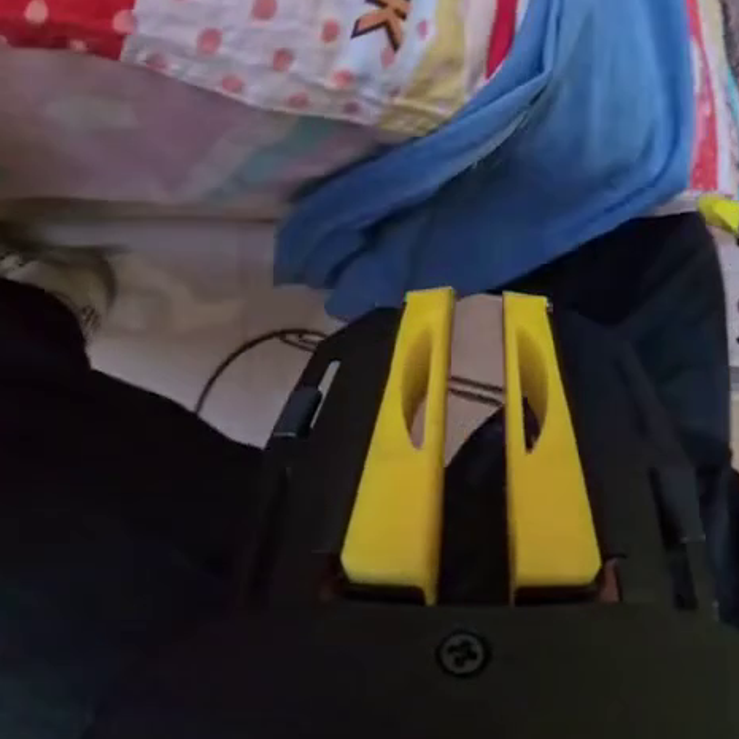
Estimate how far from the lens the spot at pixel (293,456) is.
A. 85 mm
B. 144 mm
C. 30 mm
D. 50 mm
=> A
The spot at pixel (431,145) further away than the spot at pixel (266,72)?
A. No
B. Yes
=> B
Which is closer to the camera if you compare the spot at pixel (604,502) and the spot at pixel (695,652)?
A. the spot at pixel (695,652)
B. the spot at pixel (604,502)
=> A
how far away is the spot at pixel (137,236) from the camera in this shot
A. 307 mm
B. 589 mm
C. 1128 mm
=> B
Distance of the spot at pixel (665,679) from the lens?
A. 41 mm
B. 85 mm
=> A
